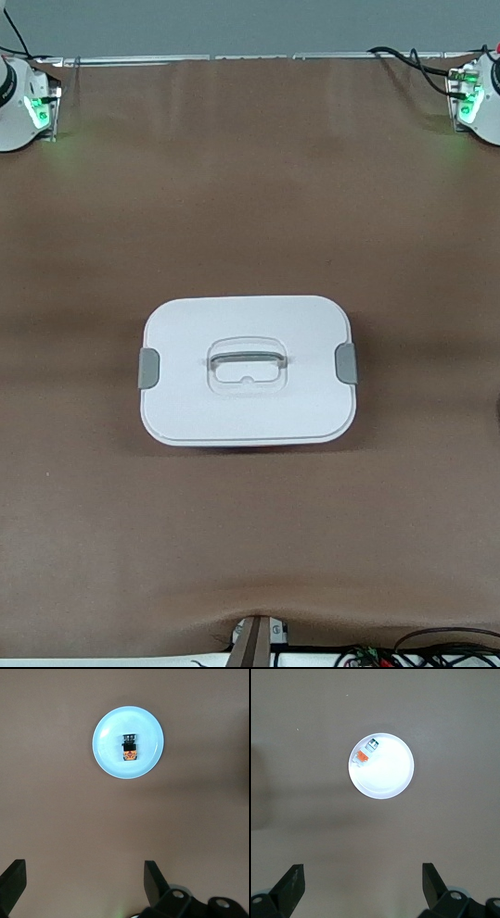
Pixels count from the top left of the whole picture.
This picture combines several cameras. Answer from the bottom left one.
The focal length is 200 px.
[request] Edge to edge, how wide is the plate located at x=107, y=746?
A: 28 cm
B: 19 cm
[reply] B: 19 cm
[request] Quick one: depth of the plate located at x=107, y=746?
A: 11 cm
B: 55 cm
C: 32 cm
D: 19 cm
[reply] B: 55 cm
